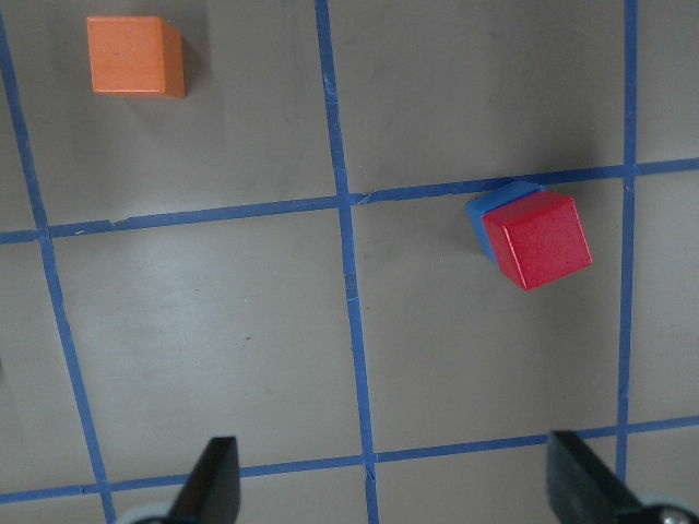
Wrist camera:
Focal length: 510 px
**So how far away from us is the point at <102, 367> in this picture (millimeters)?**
Looks like 435 millimeters.

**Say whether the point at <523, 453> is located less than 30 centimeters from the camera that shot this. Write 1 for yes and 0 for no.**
0

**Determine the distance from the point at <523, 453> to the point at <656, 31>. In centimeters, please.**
Roughly 37.4 centimeters.

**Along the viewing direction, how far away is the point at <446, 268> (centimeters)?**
42.7 centimeters or so.

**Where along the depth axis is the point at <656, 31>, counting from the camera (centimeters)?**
I'd say 38.8 centimeters.

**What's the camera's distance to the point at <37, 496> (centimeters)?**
Estimated at 45.9 centimeters.

